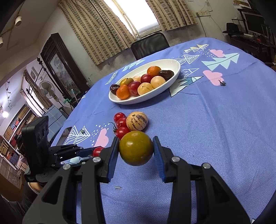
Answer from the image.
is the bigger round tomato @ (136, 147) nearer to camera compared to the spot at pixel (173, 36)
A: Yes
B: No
A
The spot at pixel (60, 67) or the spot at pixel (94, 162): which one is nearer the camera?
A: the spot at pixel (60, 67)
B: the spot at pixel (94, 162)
B
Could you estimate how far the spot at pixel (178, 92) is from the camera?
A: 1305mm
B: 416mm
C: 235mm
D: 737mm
C
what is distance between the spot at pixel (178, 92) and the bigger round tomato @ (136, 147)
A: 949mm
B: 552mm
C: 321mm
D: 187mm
D
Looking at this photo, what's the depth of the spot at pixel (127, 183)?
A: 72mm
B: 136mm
B
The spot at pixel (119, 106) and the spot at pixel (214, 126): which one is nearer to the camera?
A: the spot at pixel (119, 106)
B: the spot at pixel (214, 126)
B
